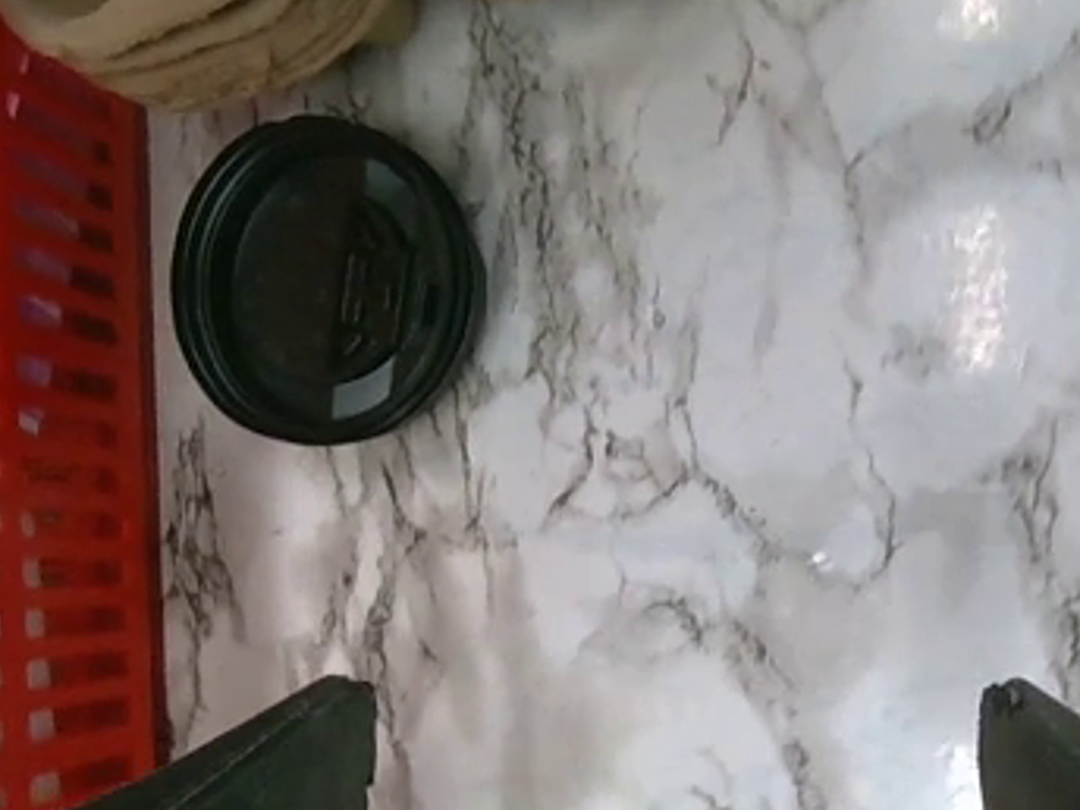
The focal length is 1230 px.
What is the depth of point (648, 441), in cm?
34.5
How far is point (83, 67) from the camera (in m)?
0.320
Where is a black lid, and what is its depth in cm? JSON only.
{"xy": [328, 274], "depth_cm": 35.8}
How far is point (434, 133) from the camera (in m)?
0.370
